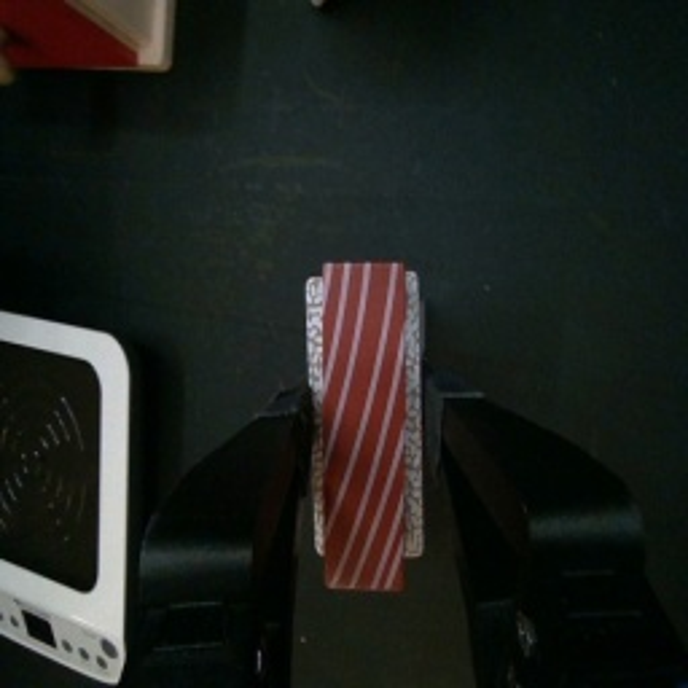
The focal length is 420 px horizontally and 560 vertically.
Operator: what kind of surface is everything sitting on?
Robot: a dark, plain flat surface
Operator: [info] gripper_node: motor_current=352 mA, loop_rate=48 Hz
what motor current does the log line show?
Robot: the log line shows a motor current of 352 mA.
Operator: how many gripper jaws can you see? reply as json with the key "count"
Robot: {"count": 2}
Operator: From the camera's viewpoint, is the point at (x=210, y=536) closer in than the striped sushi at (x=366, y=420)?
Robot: Yes.
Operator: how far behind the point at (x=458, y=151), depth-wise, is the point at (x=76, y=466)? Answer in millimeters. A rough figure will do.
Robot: 50 mm.
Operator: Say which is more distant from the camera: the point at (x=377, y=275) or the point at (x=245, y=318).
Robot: The point at (x=245, y=318).
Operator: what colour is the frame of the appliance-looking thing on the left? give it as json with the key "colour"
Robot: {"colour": "white"}
